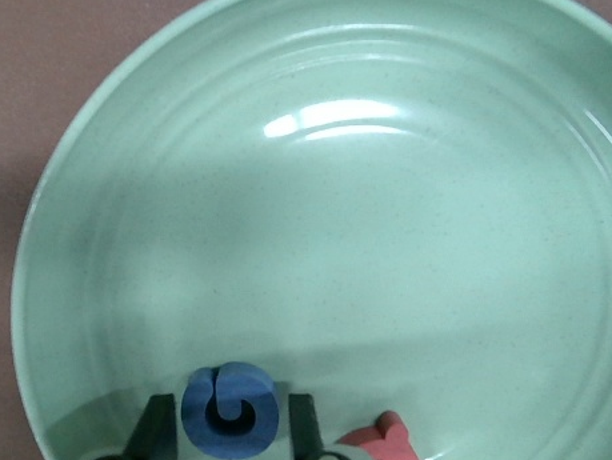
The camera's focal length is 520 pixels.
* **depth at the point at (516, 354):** 6.7 inches
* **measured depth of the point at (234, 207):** 6.0 inches
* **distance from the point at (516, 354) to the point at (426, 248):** 1.8 inches
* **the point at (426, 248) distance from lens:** 6.3 inches
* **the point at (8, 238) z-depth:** 6.0 inches
